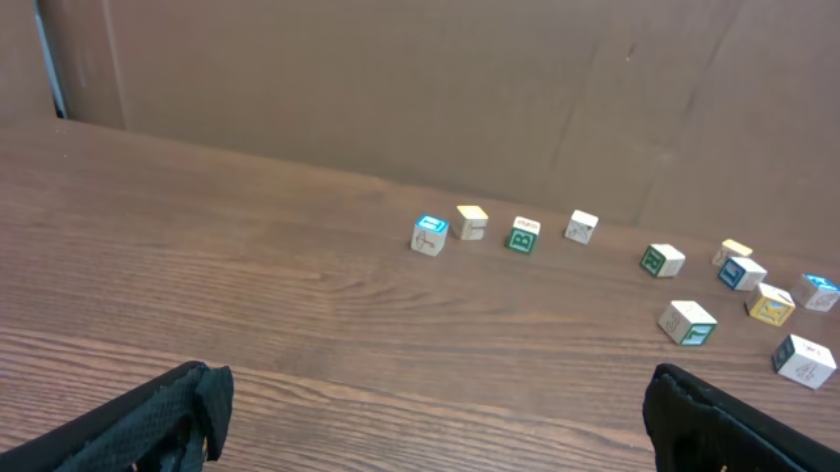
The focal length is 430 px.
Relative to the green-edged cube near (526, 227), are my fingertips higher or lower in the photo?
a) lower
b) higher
a
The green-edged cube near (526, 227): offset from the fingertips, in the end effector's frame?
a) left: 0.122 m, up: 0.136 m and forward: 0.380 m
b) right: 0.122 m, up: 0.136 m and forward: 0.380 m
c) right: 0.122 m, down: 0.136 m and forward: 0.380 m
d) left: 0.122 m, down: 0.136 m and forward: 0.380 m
c
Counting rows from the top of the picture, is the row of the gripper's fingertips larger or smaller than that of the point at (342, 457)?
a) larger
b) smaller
b
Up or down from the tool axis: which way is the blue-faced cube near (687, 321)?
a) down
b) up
a
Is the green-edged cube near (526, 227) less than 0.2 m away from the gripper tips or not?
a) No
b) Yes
a
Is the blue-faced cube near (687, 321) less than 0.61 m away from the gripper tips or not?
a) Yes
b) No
a
